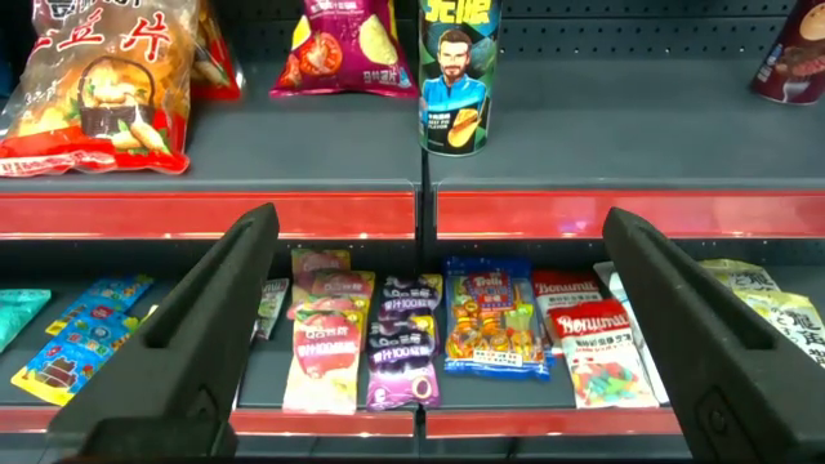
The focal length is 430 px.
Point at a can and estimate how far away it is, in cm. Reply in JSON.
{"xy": [459, 21], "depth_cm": 31.0}
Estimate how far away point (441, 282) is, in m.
0.756
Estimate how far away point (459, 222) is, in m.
0.348
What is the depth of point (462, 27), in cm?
31.3
